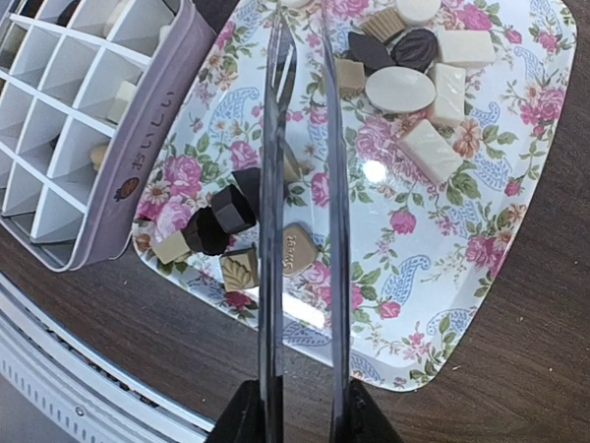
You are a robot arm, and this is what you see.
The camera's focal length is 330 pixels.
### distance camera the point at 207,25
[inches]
7.1in

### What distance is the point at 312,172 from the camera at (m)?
0.192m

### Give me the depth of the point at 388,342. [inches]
7.7in

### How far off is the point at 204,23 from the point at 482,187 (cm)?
19.8cm

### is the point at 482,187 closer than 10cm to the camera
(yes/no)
No

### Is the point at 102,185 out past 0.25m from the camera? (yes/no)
No

